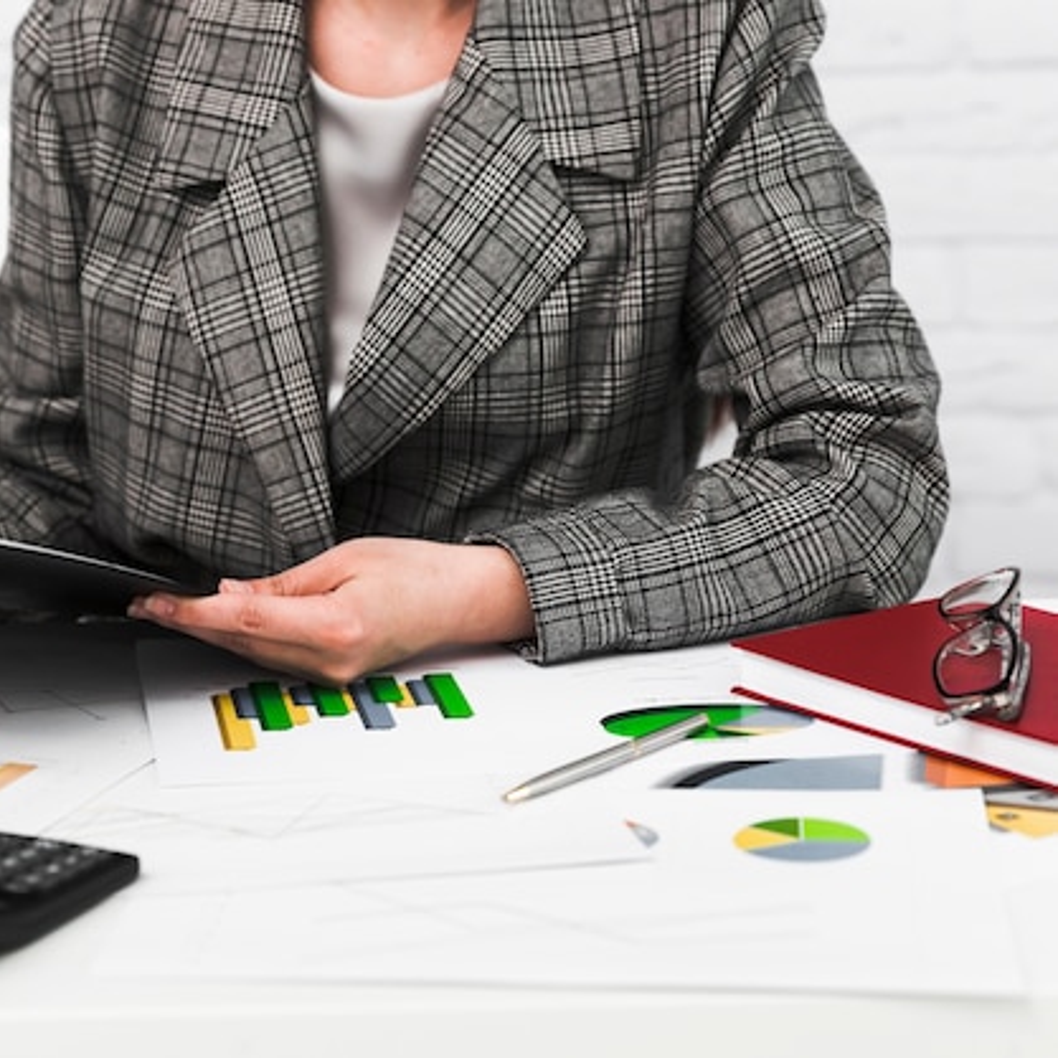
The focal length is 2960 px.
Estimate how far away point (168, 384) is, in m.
1.460
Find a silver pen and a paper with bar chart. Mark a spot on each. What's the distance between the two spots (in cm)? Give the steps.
Silver pen: at (607, 759), depth ≈ 108.1 cm
Paper with bar chart: at (417, 716), depth ≈ 116.5 cm
Gap in the image plane ≈ 6.6 cm
Depth gap = 116.5 - 108.1 = 8.4 cm
Total distance = √(gap in the image plane² + depth gap²) = √(6.6² + 8.4²) = 10.7 cm
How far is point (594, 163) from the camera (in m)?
1.412
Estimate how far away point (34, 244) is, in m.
1.519
